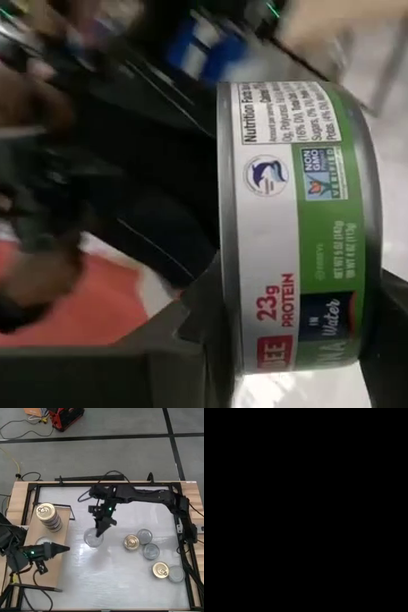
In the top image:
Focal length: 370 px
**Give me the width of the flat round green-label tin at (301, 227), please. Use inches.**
1.3 inches.

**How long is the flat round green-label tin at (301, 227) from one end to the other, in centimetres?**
7.2 centimetres.

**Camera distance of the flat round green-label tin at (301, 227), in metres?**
0.074 metres.

